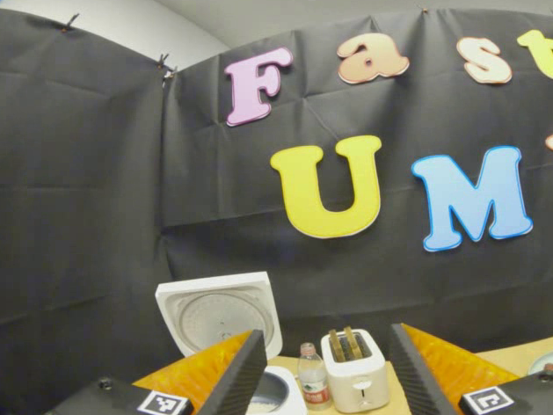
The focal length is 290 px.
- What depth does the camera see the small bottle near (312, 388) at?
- Roughly 20.4 in from the viewpoint.
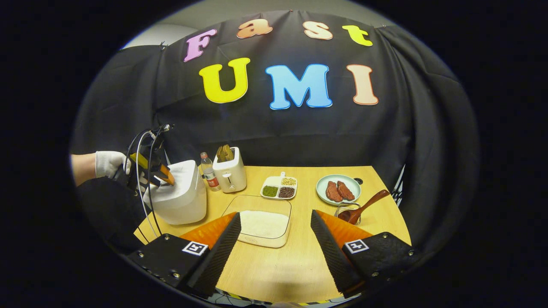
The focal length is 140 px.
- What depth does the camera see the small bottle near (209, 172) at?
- Roughly 22.2 in from the viewpoint.
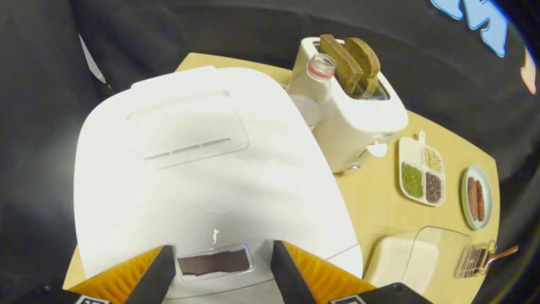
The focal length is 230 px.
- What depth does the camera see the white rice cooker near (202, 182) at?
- Roughly 5.9 in from the viewpoint.
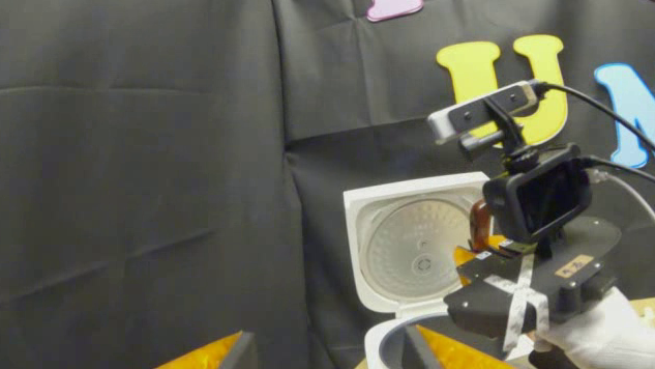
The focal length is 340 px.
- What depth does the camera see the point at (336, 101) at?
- Roughly 37.3 in from the viewpoint.
